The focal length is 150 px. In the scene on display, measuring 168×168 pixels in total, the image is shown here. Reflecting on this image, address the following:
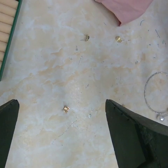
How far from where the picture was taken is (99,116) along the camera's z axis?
340mm

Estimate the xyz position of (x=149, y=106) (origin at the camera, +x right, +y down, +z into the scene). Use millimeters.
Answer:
(159, 56, 399)

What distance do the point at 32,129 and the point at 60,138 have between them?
0.06 meters

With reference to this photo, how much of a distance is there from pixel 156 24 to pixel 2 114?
0.43 meters

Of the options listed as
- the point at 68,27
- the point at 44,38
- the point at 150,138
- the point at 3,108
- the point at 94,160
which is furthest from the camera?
the point at 94,160

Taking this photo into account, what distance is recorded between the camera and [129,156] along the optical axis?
0.333 feet

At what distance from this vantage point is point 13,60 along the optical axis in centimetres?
26.5

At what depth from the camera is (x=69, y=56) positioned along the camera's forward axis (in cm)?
31.2

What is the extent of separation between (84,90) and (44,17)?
16.8 centimetres

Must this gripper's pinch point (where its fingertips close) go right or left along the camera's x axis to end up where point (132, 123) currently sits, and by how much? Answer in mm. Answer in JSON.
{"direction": "right", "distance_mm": 52}

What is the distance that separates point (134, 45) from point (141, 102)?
0.14 m

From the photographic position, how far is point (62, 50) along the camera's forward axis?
0.30 meters

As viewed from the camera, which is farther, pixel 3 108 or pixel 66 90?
pixel 66 90

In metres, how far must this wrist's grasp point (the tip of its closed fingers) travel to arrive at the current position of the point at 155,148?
0.09

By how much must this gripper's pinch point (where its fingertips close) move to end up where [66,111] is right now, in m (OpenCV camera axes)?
(-0.013, 0.037, 0.158)

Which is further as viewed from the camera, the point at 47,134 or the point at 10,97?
the point at 47,134

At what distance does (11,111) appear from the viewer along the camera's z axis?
0.399 ft

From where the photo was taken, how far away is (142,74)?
391mm

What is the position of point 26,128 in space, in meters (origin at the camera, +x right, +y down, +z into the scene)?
(-0.109, 0.085, 0.274)

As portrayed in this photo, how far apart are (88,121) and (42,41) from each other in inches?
7.51

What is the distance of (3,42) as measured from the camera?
24.3cm

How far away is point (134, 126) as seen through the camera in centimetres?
9.4

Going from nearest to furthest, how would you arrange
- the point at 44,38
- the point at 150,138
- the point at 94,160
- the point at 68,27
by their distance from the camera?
the point at 150,138, the point at 44,38, the point at 68,27, the point at 94,160

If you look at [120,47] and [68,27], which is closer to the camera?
[68,27]

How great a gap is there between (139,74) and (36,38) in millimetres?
254

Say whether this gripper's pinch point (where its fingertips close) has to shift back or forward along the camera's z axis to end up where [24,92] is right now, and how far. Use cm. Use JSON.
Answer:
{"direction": "forward", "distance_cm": 12.6}

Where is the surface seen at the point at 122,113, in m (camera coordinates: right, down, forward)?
(0.027, 0.021, 0.113)
